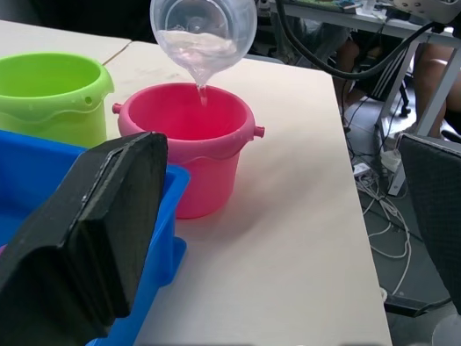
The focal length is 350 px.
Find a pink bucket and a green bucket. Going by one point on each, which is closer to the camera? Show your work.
Pink bucket: pixel (209, 145), depth ≈ 25.8 cm
Green bucket: pixel (24, 86), depth ≈ 34.5 cm
Comparison: 25.8 < 34.5
Answer: pink bucket
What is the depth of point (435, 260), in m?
0.080
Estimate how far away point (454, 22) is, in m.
0.321
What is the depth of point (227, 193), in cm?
32.4
